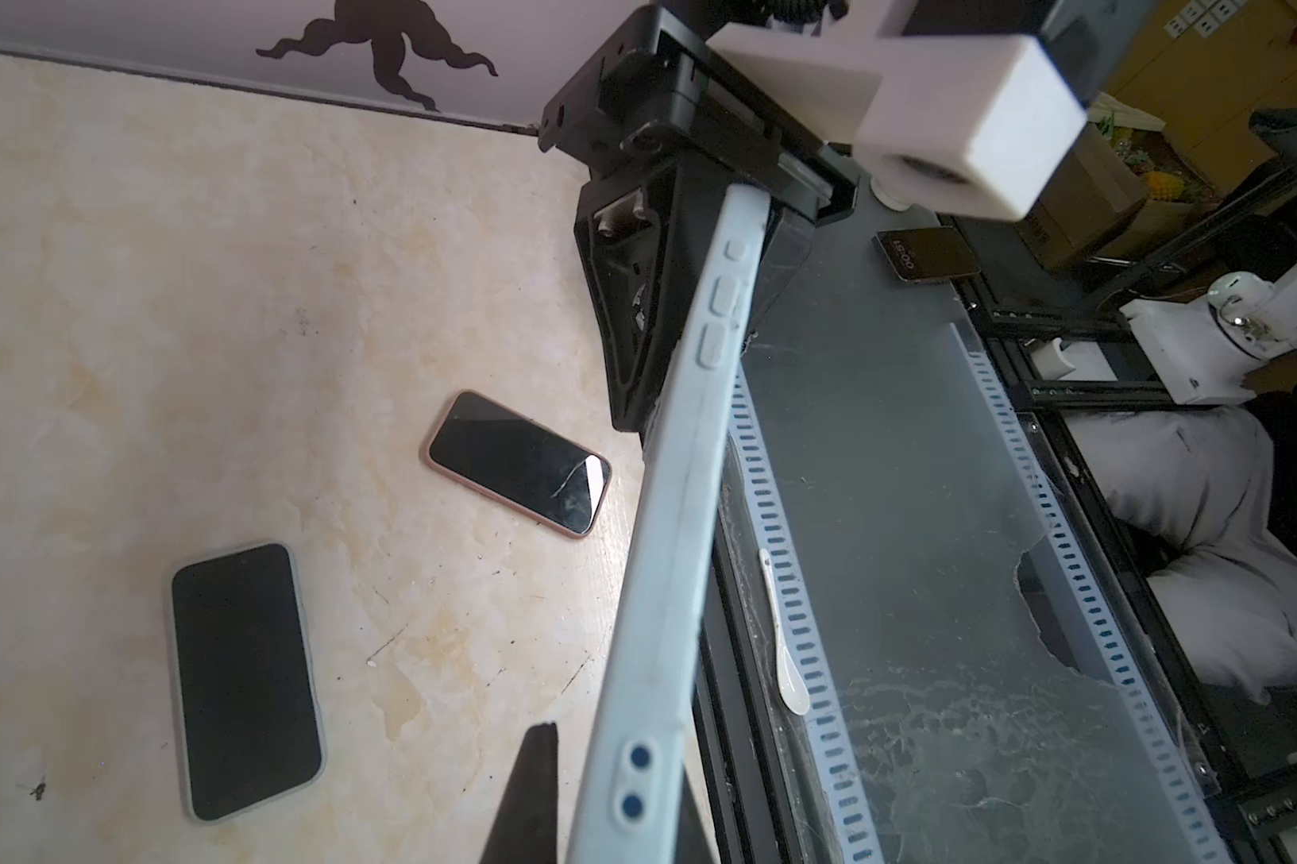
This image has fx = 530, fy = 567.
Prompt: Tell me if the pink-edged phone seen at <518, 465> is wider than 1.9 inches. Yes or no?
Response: yes

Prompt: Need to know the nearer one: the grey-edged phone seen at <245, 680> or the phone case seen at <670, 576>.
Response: the phone case

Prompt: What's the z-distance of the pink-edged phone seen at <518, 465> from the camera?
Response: roughly 45.1 centimetres

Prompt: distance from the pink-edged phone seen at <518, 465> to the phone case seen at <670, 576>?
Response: roughly 38.6 centimetres

